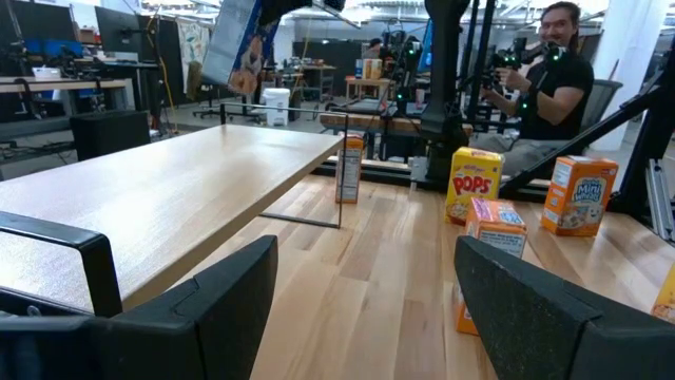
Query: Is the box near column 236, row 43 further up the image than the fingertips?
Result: yes
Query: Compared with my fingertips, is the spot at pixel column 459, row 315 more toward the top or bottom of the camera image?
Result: bottom
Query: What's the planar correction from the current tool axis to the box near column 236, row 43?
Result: 131 mm left, 83 mm up
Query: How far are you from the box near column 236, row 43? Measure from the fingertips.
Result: approx. 369 mm
